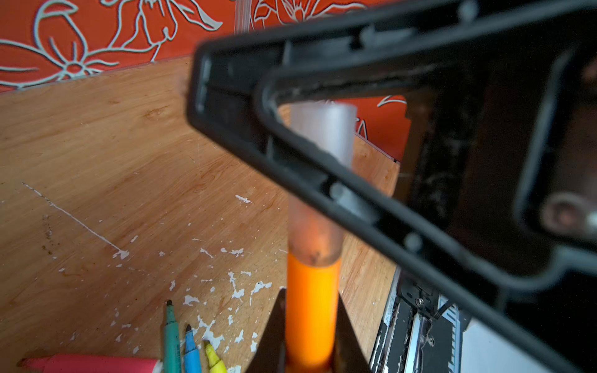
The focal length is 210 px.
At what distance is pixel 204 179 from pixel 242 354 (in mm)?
258

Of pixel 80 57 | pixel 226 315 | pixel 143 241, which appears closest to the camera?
pixel 226 315

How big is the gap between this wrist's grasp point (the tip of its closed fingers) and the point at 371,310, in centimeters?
29.7

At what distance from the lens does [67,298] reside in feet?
0.78

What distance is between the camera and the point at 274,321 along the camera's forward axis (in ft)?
0.23

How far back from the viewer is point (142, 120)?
16.19 inches

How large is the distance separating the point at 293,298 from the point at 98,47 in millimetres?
659

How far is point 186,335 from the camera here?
0.225ft

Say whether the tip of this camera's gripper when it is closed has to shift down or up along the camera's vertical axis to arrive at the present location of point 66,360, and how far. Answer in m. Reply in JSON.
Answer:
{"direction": "down", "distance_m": 0.115}

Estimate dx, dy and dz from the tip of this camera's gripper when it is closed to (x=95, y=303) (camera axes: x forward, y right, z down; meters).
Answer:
(0.148, -0.240, 0.083)

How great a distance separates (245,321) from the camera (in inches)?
10.81

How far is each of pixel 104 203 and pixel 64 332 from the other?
15.0cm

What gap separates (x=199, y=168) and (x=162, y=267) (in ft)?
0.55

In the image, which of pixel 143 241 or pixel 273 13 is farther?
pixel 273 13

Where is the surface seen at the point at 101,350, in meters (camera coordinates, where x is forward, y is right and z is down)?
(0.223, -0.216, 0.170)

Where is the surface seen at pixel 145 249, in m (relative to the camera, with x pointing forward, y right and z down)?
(0.287, -0.218, 0.091)

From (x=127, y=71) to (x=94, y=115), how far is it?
14.8 cm

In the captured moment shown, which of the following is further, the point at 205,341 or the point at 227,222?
the point at 227,222

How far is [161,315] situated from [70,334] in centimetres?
8.1

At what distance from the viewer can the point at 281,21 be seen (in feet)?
2.12

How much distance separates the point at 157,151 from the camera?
382mm

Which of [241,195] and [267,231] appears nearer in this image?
[267,231]

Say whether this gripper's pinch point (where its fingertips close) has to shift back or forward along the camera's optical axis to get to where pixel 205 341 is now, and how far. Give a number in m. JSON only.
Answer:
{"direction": "forward", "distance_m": 0.153}

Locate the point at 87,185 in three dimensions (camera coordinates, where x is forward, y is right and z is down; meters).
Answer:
(0.313, -0.324, 0.008)

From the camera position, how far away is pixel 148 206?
0.32 meters

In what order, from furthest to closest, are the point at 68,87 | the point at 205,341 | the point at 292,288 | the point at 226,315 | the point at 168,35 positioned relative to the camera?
the point at 168,35
the point at 68,87
the point at 226,315
the point at 205,341
the point at 292,288

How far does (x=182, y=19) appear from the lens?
55.7 centimetres
